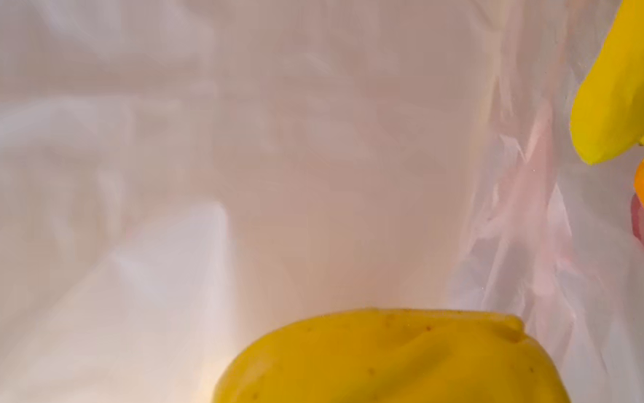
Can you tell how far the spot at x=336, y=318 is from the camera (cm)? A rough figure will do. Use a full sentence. The camera sees the spot at x=336, y=318 at a depth of 8 cm.
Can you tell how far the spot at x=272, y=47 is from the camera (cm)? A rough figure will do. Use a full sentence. The camera sees the spot at x=272, y=47 at a depth of 29 cm.
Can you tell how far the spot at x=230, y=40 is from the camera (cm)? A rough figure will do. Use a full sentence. The camera sees the spot at x=230, y=40 at a depth of 29 cm.
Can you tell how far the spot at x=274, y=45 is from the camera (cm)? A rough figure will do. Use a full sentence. The camera sees the spot at x=274, y=45 at a depth of 29 cm.
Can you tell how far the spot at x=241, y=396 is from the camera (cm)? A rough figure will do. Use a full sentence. The camera sees the spot at x=241, y=396 at a depth of 7 cm.
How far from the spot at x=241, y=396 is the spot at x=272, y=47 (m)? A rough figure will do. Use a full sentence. Measured in 3D, the distance from the spot at x=272, y=47 to the spot at x=241, y=396 is 0.25 m.
